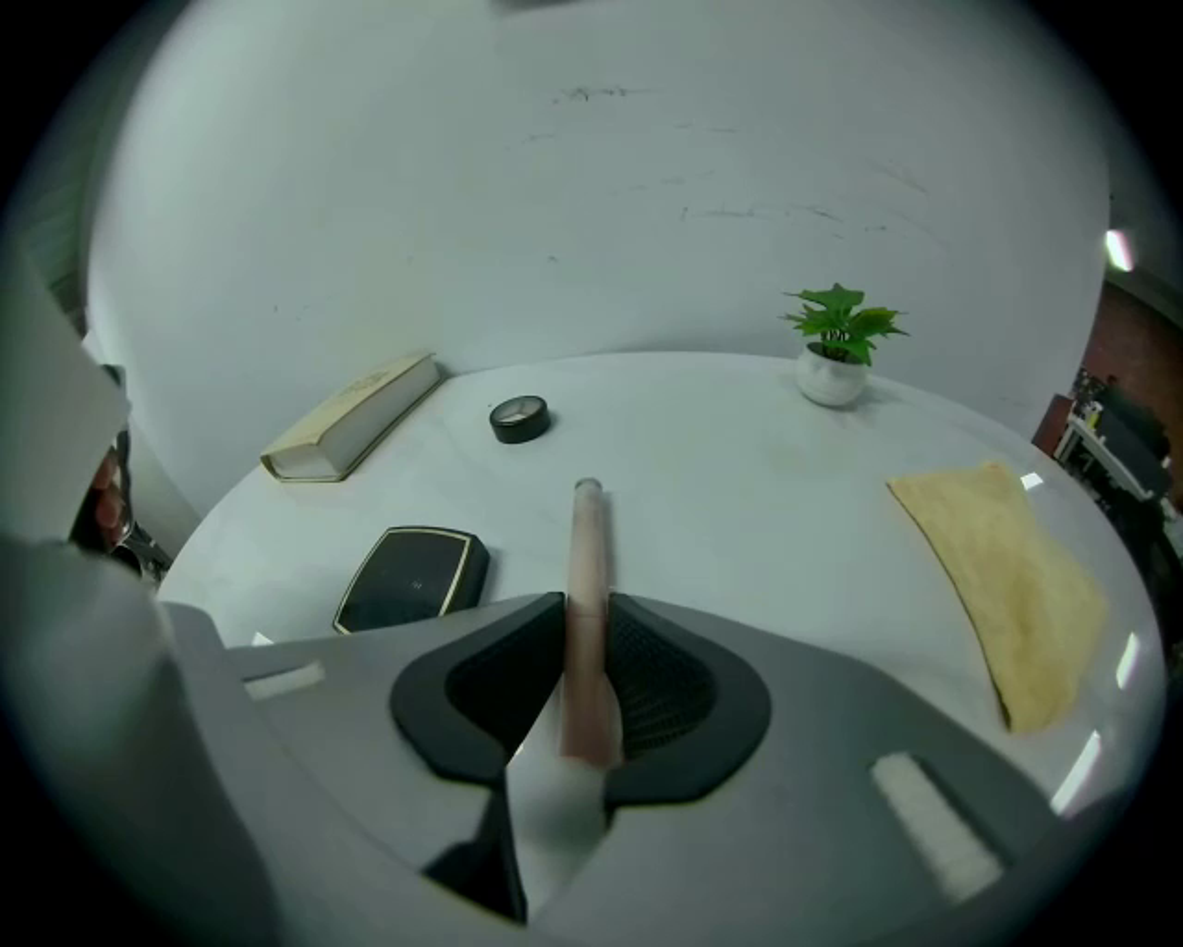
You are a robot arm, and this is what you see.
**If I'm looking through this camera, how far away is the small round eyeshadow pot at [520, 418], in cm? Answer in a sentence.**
The camera is separated from the small round eyeshadow pot at [520, 418] by 21.2 cm.

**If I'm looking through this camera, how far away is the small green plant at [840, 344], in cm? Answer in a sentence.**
The camera is separated from the small green plant at [840, 344] by 15.3 cm.

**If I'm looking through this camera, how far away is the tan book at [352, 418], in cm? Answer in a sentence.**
The camera is separated from the tan book at [352, 418] by 22.9 cm.

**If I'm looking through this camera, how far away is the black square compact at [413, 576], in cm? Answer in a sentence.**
The camera is separated from the black square compact at [413, 576] by 11.1 cm.

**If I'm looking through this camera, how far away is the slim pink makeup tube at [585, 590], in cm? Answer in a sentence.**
The camera is separated from the slim pink makeup tube at [585, 590] by 11.3 cm.

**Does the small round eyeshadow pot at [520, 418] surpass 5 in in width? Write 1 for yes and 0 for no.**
0

